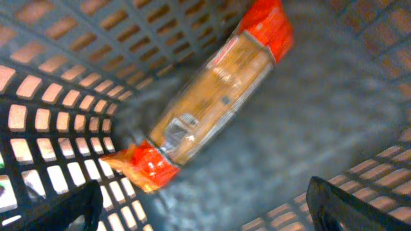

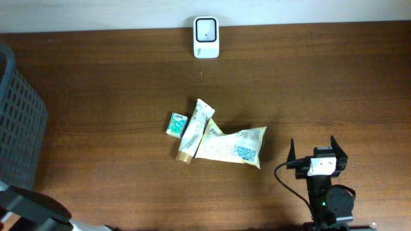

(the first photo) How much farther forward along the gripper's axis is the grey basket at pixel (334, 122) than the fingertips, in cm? Estimated 16.5 cm.
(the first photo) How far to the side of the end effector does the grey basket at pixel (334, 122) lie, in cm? My estimate is 16.5 cm right.
